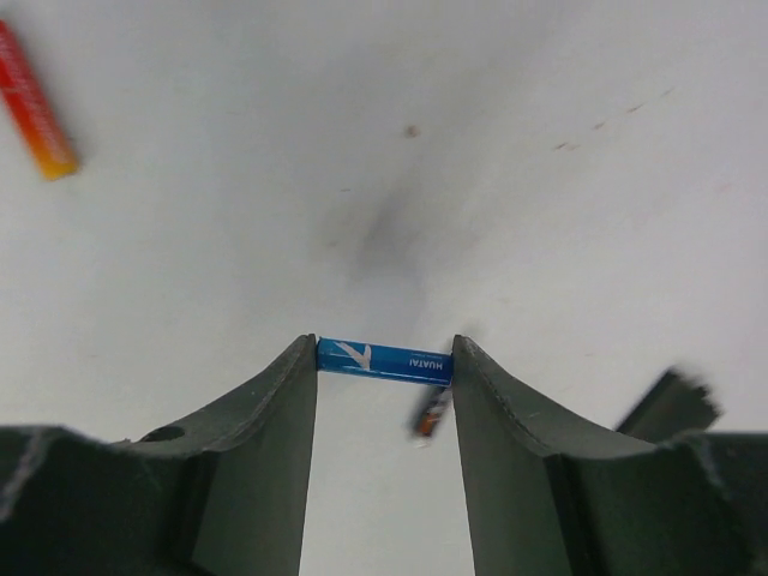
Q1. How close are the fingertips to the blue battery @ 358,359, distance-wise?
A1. 0.4 inches.

